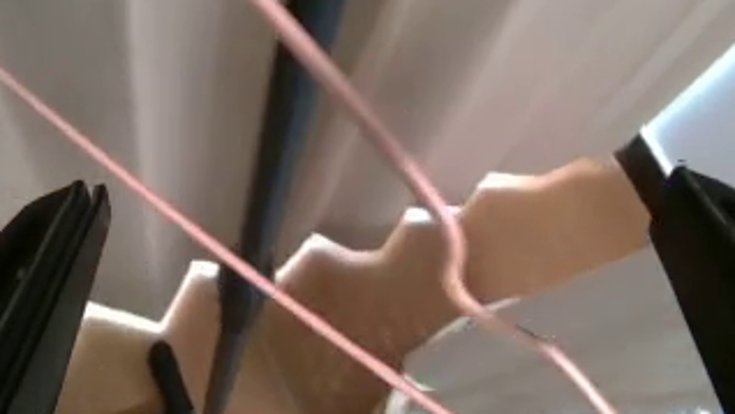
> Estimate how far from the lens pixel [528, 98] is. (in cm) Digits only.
110.5
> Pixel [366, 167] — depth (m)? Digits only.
1.076
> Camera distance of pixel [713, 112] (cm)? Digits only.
133.7
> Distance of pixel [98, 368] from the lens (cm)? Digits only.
117.2
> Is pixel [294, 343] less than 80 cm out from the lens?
no
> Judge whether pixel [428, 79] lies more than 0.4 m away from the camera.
yes
